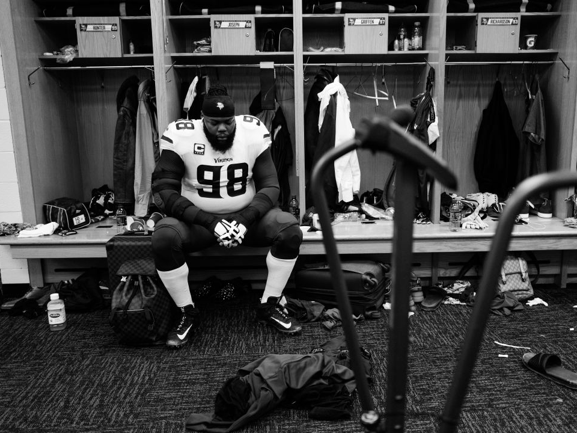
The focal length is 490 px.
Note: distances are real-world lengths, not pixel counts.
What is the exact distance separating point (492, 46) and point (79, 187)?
10.1ft

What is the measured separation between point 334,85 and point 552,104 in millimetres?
1471

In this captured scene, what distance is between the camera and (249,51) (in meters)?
3.13

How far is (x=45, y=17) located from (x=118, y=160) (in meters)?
1.01

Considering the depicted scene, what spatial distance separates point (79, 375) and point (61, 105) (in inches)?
82.1

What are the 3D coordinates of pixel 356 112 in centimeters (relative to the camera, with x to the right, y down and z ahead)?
(51, -78, 364)

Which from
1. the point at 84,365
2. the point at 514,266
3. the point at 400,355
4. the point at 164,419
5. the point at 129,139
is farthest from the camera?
the point at 129,139

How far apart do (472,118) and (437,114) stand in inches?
29.5

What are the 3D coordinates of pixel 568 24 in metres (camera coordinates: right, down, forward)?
(1.77, -1.21, 3.00)

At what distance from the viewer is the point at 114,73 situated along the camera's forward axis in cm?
361

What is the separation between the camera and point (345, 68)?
11.7 feet

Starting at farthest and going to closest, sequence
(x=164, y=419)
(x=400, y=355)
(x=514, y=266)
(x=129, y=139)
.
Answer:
(x=129, y=139) → (x=514, y=266) → (x=164, y=419) → (x=400, y=355)

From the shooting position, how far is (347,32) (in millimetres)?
3091

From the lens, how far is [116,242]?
254 centimetres

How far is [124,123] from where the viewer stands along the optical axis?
332 cm

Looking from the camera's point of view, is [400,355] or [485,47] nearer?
[400,355]

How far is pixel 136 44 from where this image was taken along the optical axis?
3465 millimetres

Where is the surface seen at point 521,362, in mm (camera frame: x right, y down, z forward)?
(1018, 637, 2081)

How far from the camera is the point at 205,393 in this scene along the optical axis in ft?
6.41

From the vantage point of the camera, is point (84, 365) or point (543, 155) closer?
point (84, 365)

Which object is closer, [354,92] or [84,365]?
[84,365]

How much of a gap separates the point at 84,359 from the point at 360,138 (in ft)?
7.11

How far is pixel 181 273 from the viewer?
8.11ft
